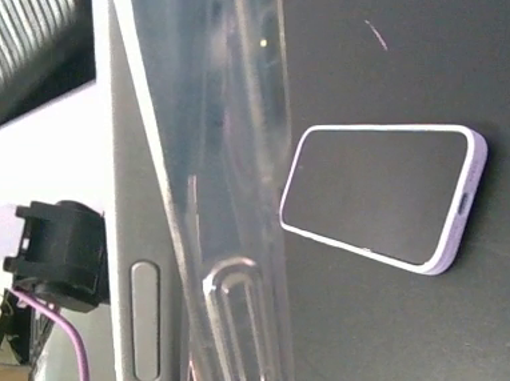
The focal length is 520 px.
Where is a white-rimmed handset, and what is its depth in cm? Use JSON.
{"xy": [382, 192], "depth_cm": 29.4}
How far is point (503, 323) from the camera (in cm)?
22.3
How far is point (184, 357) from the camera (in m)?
0.093
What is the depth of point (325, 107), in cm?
38.2
